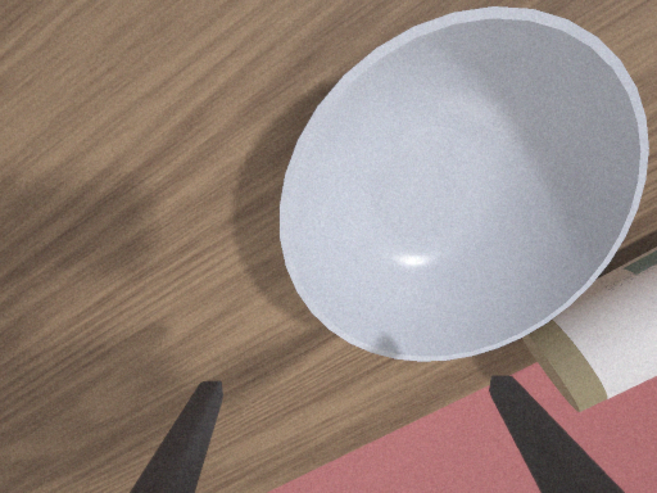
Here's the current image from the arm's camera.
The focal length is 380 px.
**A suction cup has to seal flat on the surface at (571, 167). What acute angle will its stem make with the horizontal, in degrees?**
34°

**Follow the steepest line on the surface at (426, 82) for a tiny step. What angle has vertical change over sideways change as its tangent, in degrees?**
44°

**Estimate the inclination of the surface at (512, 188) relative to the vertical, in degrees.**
52°

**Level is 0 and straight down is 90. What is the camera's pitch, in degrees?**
62°

